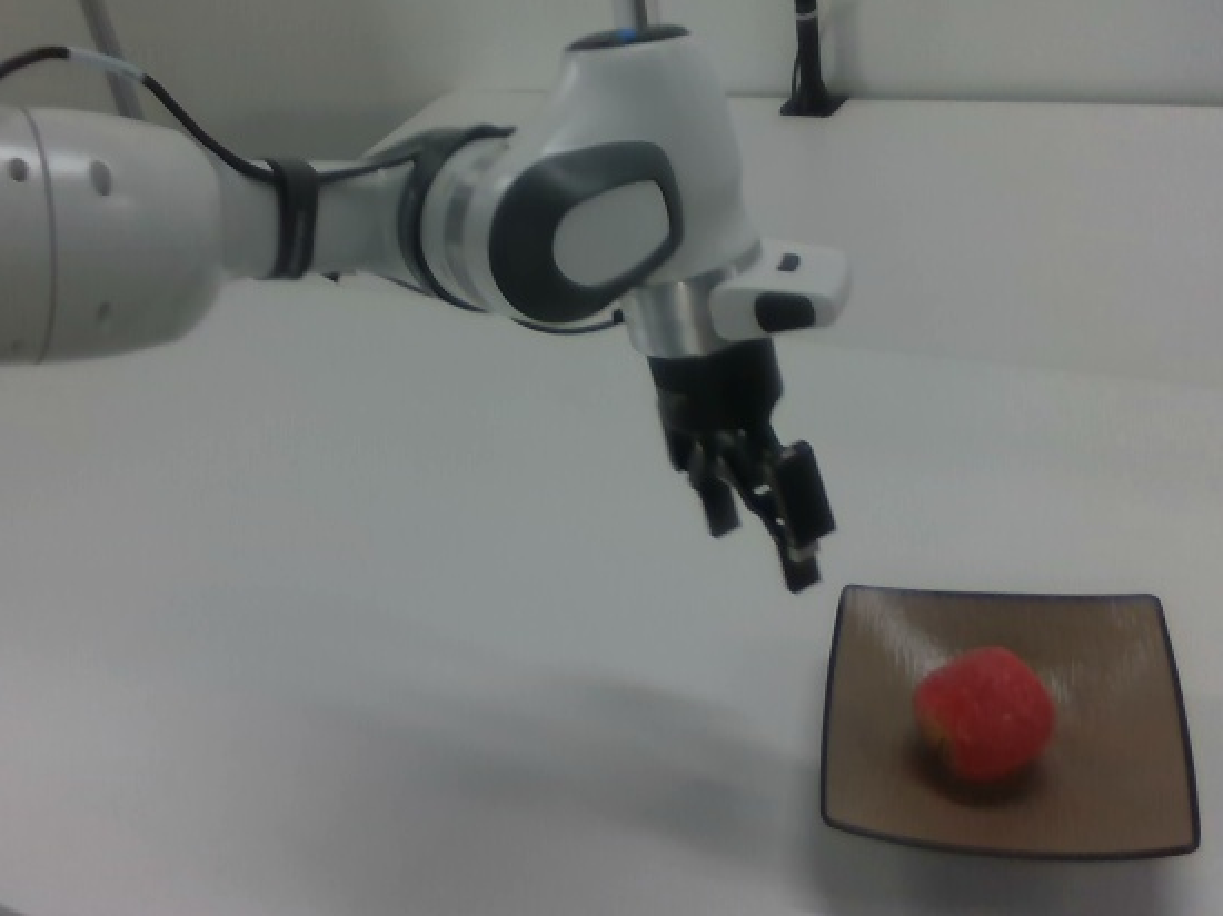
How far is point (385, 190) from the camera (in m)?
0.74
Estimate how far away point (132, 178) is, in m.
0.55
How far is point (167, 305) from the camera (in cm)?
56.9
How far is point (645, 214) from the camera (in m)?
0.69
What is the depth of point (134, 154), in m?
0.56
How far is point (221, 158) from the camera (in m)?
0.68
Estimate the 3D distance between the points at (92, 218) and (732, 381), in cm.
37.6
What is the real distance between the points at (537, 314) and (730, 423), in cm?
15.5
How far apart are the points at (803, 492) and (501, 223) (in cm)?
24.3
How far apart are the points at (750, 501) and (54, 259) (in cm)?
42.8
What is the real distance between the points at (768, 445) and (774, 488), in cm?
2.9
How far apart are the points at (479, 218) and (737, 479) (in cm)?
24.0
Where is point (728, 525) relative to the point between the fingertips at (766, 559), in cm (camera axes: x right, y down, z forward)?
-1.9, -1.7, 3.6
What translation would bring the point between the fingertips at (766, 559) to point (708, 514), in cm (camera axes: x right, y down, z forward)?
-3.3, -2.6, 2.7
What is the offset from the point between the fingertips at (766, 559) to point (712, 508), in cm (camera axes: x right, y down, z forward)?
-3.0, -3.0, 2.7
